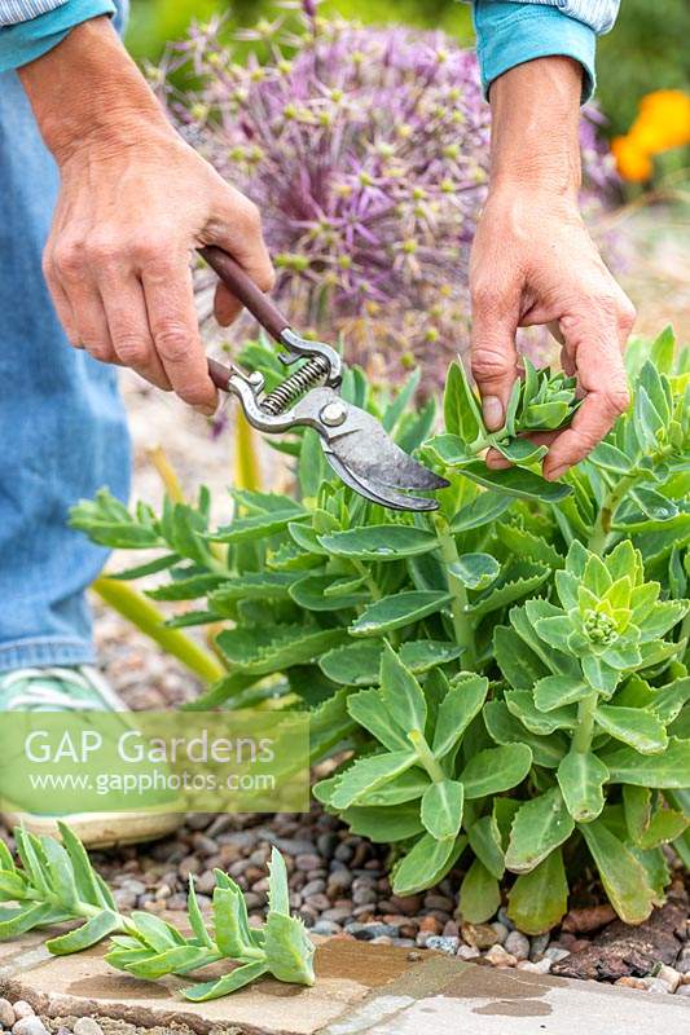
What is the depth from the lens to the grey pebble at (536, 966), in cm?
175.0
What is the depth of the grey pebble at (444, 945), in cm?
178.8
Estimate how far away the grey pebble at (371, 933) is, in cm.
182.4
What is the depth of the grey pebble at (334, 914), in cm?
186.6
